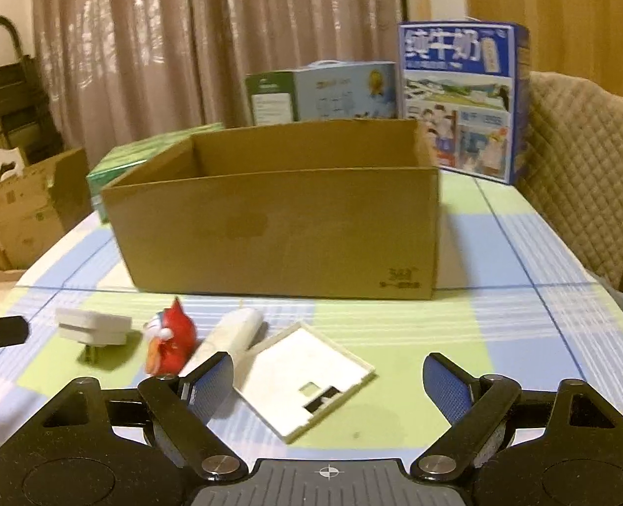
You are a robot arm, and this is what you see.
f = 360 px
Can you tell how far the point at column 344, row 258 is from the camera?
32.3 cm
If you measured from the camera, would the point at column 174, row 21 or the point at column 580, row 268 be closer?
The point at column 580, row 268
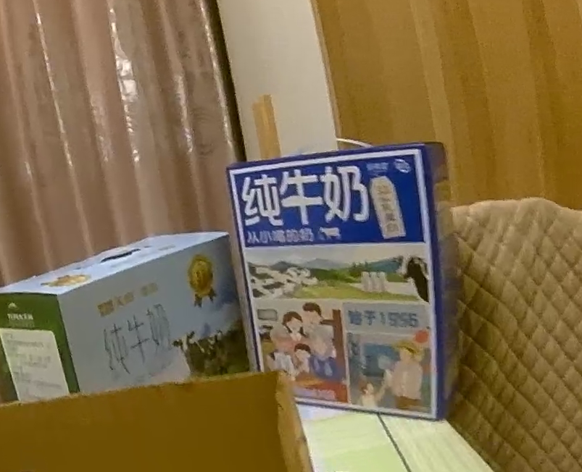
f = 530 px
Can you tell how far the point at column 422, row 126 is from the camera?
67.2 cm
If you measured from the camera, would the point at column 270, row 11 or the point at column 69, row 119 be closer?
The point at column 270, row 11
